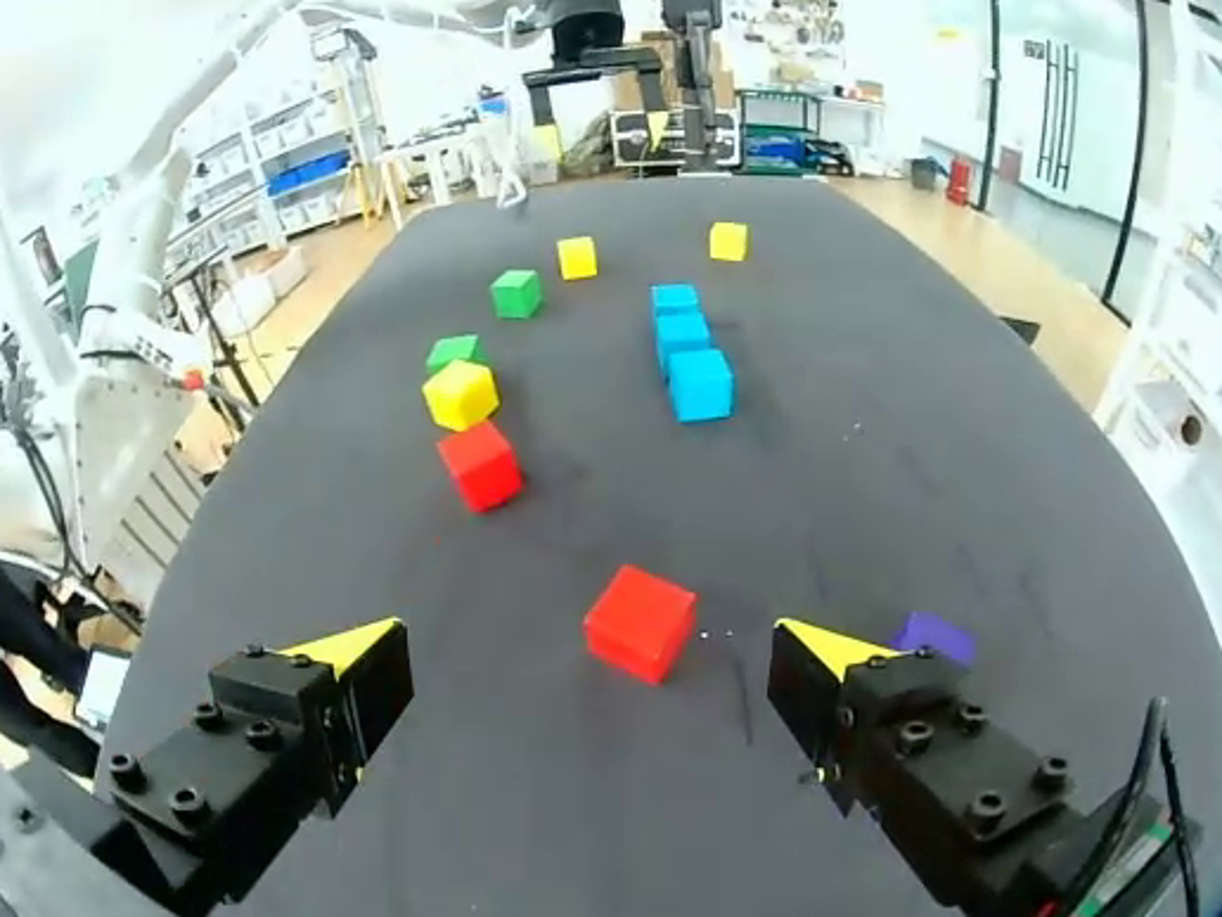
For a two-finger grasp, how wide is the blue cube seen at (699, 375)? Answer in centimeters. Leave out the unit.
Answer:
3.5
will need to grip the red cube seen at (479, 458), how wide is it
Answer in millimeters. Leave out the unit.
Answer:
31
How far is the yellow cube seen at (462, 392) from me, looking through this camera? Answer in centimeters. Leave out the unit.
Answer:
28.1
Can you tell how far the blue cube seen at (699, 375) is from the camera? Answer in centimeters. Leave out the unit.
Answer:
27.2
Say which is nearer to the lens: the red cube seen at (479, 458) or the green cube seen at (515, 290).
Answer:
red cube
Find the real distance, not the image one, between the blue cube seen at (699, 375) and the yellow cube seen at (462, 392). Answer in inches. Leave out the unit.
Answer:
5.3
